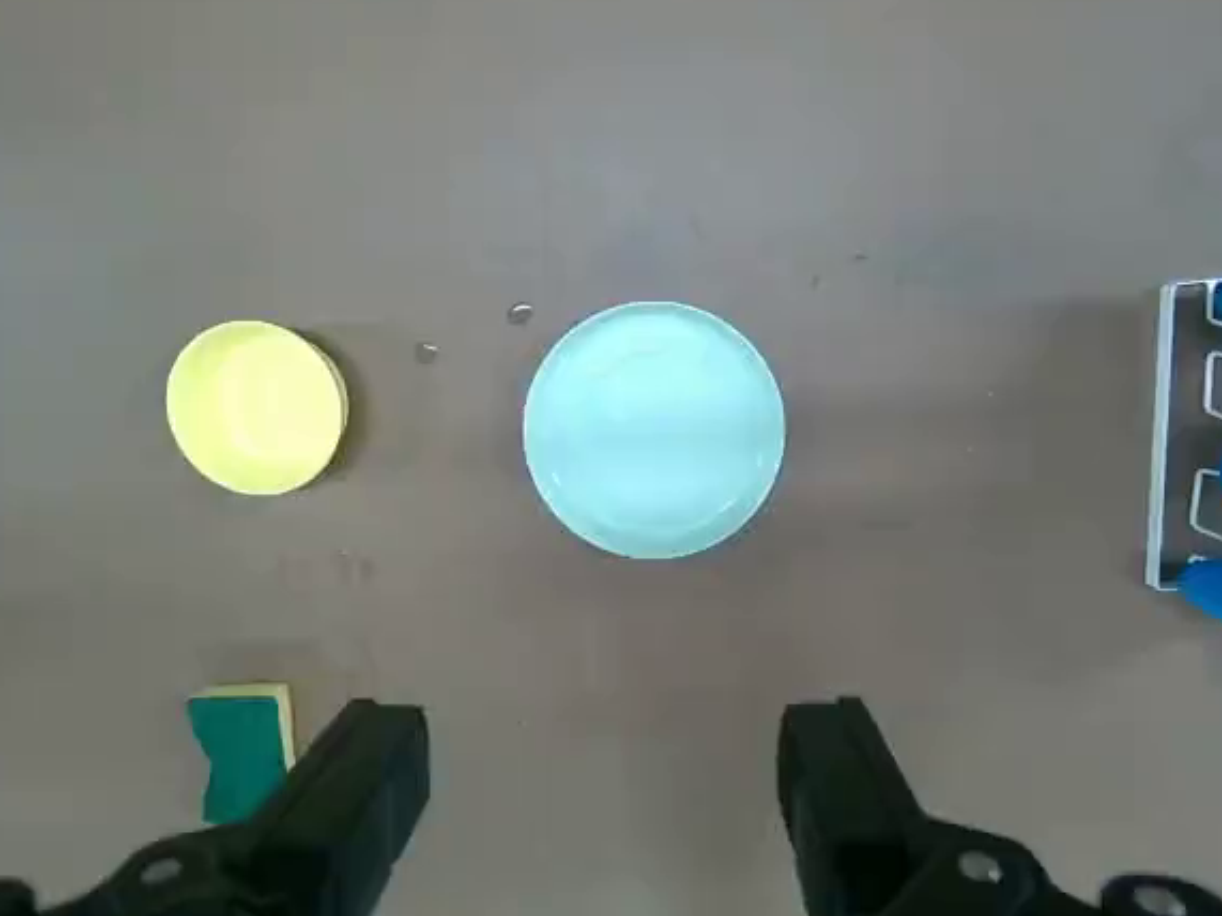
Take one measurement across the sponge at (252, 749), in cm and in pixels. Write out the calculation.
Physical span ~ 6.4 cm
Edges: (209, 756), (292, 743)
Span in pixels = sqrt((292 - 209)**2 + (756 - 743)**2) = 84 px
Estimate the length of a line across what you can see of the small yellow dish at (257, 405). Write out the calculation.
Physical span ~ 11.8 cm
Edges: (257, 322), (257, 493)
Span in pixels = 493 - 322 = 171 px
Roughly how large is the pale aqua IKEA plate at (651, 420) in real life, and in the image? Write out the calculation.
Physical span ~ 18.5 cm
Edges: (523, 430), (784, 430)
Span in pixels = 784 - 523 = 261 px
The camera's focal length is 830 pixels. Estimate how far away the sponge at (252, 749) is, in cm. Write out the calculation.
Distance = focal length * physical span / span in pixels = 830 * 6.4 / 84 = 63.2 cm
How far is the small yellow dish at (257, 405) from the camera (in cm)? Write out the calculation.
Distance = focal length * physical span / span in pixels = 830 * 11.8 / 171 = 57.3 cm
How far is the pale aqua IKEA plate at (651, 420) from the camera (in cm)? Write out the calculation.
Distance = focal length * physical span / span in pixels = 830 * 18.5 / 261 = 58.8 cm
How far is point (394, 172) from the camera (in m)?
0.567
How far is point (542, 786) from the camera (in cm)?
65.9
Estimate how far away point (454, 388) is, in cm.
59.7
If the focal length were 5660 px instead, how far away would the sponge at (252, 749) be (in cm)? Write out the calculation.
Distance = focal length * physical span / span in pixels = 5660 * 6.4 / 84 = 431.2 cm
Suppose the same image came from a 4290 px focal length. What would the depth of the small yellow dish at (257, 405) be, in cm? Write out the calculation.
Distance = focal length * physical span / span in pixels = 4290 * 11.8 / 171 = 296.0 cm
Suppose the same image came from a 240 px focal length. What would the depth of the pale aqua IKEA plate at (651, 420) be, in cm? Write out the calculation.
Distance = focal length * physical span / span in pixels = 240 * 18.5 / 261 = 17.0 cm
